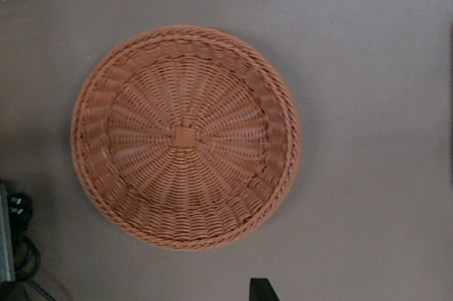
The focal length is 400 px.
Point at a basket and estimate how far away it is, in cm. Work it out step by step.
Location: (186, 129)
Endpoints: (105, 58), (266, 219)
Apparent span = √((266 - 105)² + (219 - 58)²) = 228 px
Real span ≈ 29.1 cm
Depth = focal length × real span / apparent span = 400 × 29.1 / 228 = 51.1 cm
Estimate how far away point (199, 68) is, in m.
0.519
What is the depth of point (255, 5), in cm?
51.5
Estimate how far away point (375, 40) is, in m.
0.513
